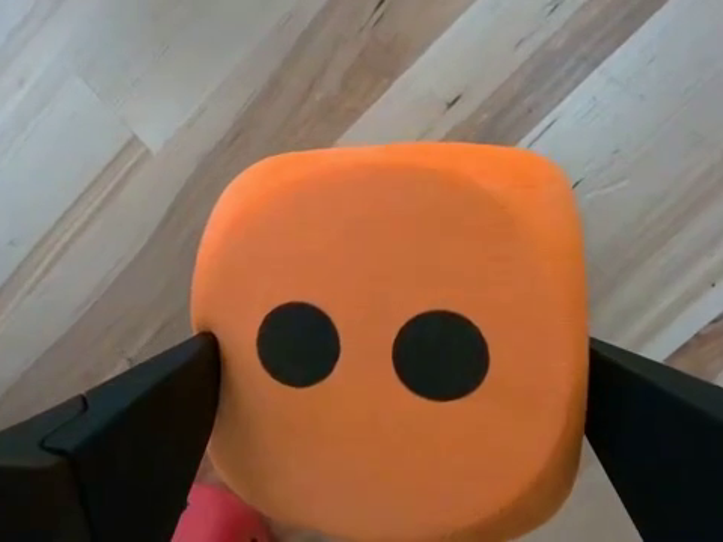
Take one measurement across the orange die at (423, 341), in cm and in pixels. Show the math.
True span ≈ 7.2 cm
Opposite edges: (217, 341), (588, 341)
Apparent span = 588 - 217 = 371 px
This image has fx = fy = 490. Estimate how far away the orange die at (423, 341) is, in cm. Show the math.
Depth = focal length × true span / apparent span = 490 × 7.2 / 371 = 9.5 cm
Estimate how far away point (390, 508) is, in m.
0.10
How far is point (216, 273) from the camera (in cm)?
9.8
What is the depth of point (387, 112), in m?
0.14
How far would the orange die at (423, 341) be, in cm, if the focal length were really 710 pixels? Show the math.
Depth = focal length × true span / apparent span = 710 × 7.2 / 371 = 13.8 cm
